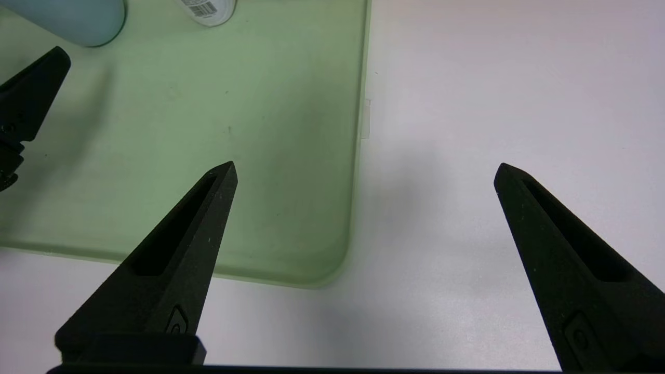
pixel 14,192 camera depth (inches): 12.1
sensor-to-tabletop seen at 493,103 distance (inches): 9.8
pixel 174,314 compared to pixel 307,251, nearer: pixel 174,314
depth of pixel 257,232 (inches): 10.2
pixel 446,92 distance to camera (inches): 10.1
